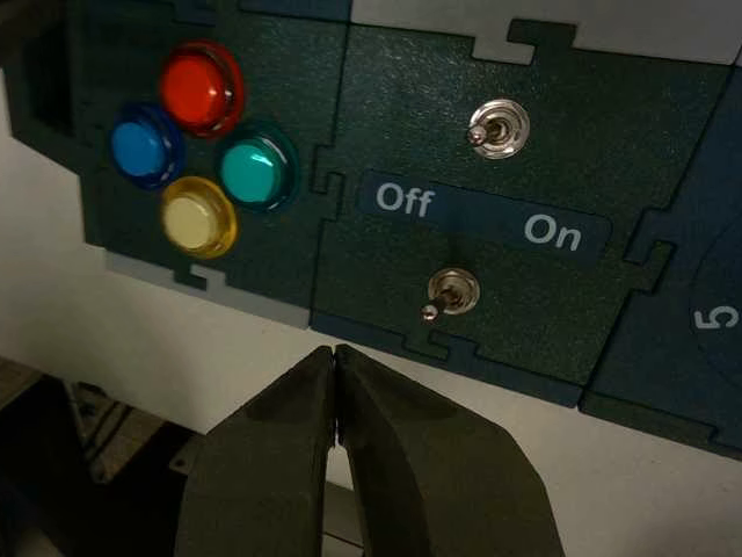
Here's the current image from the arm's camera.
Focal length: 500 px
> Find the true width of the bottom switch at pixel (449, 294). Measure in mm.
18 mm.
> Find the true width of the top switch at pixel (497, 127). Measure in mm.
17 mm.
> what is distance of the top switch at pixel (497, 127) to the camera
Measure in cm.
14.4 cm.
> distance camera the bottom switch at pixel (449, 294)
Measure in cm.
16.7 cm.
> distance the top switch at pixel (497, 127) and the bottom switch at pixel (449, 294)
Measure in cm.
5.5 cm.
